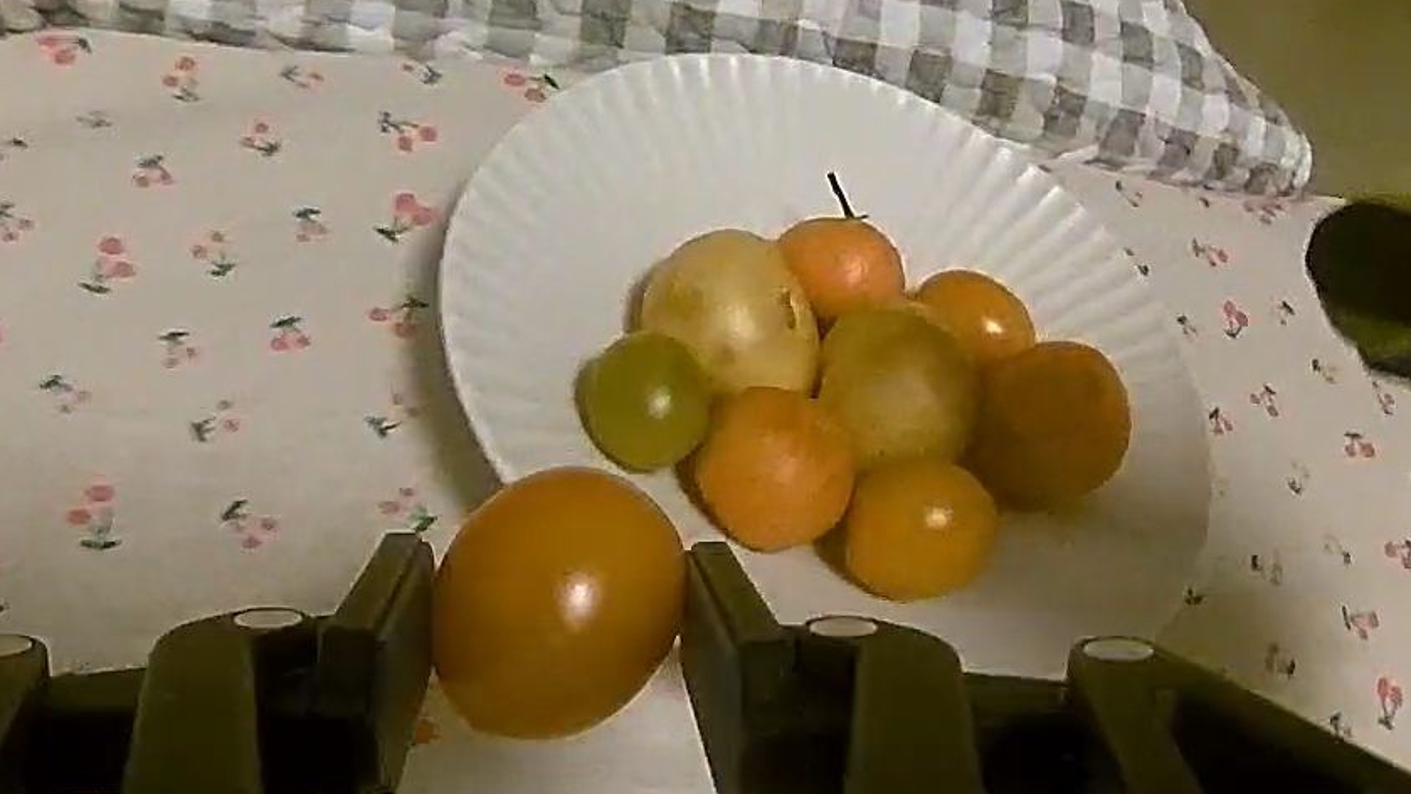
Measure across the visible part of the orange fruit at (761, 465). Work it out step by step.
Real size: about 3.6 cm
Edges: (707, 438), (847, 508)
Size in the image = sqrt((847 - 707)^2 + (508 - 438)^2) = 157 px
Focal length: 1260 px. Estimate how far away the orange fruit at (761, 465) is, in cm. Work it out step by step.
Depth = focal length * real size / size in the image = 1260 * 3.6 / 157 = 28.9 cm
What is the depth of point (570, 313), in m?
0.313
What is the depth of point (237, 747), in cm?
8.1
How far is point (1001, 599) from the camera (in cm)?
28.0
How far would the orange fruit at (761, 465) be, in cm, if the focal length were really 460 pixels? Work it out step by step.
Depth = focal length * real size / size in the image = 460 * 3.6 / 157 = 10.5 cm
